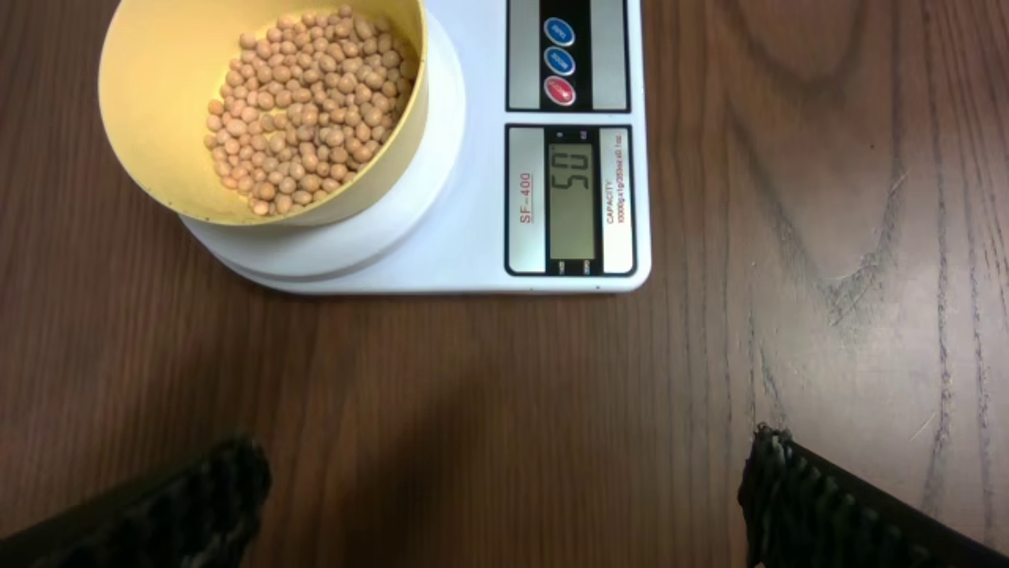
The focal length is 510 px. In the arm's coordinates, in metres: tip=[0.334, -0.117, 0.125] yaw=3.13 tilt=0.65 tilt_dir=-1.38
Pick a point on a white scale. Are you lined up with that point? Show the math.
White scale: at (472, 221)
Where the gripper would land, going straight down: (550, 417)
Gap right in the picture ~ -0.031 m
Gap up in the picture ~ 0.081 m
Picture right, in the arm's axes = (cos(yaw), sin(yaw)) = (cos(3.13), sin(3.13)) = (-1.000, 0.012)
Picture up, in the arm's axes = (-sin(yaw), cos(yaw)) = (-0.012, -1.000)
Move = gap right * picture right + gap up * picture up = -0.031 * (-1.000, 0.012) + 0.081 * (-0.012, -1.000) = (0.030, -0.081) m
Goal = tip + move = (0.334, -0.117) + (0.030, -0.081) = (0.364, -0.198) m
Length of the move = sqrt(0.030**2 + (-0.081)**2) = 0.086 m
Lined up (within 0.02 m)? 0.086 >= 0.02, so no
